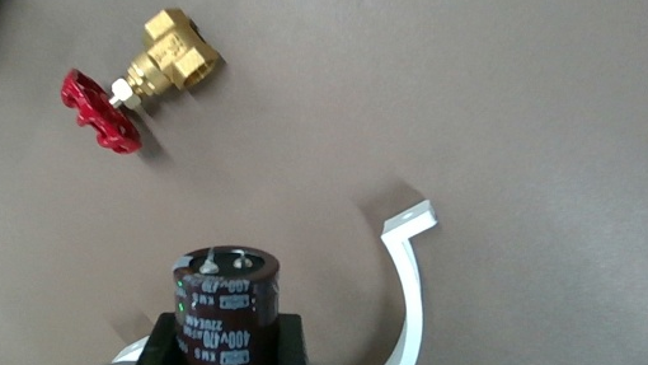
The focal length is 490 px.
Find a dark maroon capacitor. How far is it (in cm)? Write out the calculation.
Pixel: (225, 282)
Endpoints: (178, 340), (276, 340)
Size in the image = 276 - 178 = 98 px
True size ≈ 2.8 cm
Depth = focal length * true size / size in the image = 490 * 2.8 / 98 = 14.0 cm
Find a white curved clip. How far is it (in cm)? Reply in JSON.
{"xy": [417, 219], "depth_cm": 22.8}
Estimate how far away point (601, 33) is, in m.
0.219
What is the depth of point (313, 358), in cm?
28.1
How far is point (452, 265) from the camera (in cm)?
25.3
